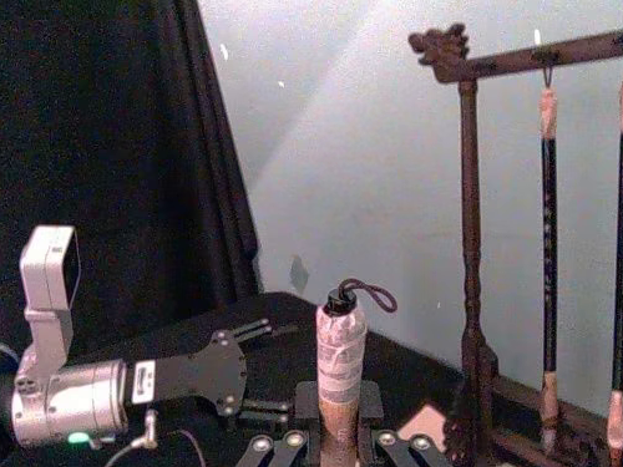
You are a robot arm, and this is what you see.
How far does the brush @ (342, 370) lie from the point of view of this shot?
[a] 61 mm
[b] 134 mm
b
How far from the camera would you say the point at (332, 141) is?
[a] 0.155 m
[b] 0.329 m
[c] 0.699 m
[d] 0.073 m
c
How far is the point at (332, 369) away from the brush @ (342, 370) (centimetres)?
0.3 cm
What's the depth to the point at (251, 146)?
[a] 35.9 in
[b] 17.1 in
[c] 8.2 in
a
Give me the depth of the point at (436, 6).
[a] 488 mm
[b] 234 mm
a
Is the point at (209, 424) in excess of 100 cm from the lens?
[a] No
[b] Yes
a
